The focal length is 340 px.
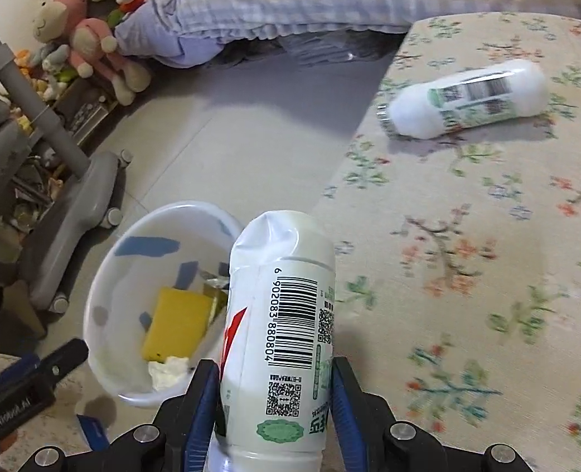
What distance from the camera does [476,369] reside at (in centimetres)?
13.1

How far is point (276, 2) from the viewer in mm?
526

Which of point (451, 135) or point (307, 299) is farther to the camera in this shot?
point (451, 135)

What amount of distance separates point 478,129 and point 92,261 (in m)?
1.04

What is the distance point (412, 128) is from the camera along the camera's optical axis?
20.5cm

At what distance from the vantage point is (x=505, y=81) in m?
0.16

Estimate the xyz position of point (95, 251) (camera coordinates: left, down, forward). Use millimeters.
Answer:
(600, 32, 943)

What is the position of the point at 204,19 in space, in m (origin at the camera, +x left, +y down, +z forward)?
(0.208, -0.562, 0.738)

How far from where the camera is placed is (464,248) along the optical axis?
0.16 meters

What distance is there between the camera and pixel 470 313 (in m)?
0.14

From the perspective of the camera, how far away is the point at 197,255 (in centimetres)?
37.4

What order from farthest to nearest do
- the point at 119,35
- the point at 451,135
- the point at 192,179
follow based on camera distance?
the point at 119,35, the point at 192,179, the point at 451,135

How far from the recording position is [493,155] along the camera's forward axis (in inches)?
7.15

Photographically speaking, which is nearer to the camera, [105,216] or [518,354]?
[518,354]

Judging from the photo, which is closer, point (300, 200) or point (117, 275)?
point (117, 275)

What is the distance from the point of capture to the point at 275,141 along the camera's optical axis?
2.656 ft

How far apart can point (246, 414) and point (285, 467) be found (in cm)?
2.0

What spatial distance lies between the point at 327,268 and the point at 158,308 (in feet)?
0.94

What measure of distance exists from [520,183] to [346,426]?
16.6cm

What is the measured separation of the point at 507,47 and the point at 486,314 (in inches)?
9.30

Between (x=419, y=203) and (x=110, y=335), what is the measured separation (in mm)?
301

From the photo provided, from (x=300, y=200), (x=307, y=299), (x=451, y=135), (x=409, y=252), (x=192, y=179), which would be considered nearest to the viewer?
(x=307, y=299)

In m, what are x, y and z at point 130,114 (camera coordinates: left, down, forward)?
(0.737, -0.595, 1.434)
